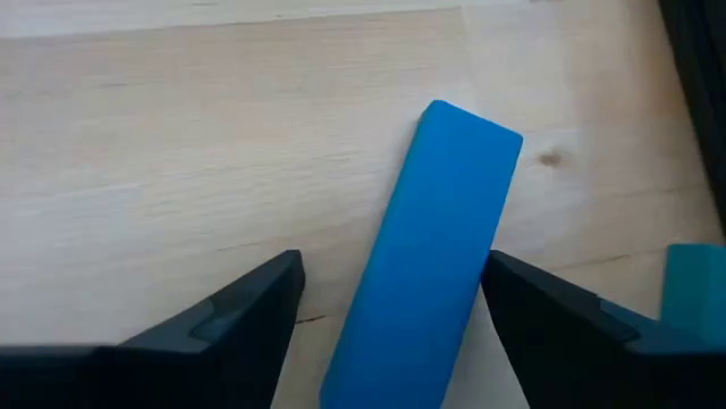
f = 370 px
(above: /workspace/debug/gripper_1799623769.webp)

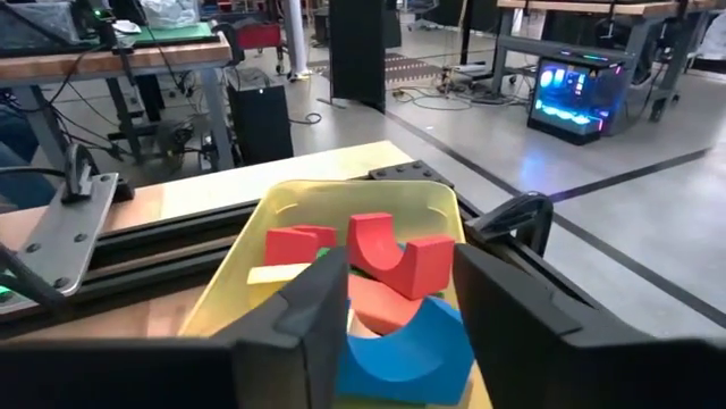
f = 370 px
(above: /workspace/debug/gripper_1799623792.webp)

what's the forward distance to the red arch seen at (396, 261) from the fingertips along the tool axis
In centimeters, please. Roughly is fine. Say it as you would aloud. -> Eight centimetres
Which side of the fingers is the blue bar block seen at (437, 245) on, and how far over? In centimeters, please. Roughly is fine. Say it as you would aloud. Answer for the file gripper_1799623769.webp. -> One centimetre to the right
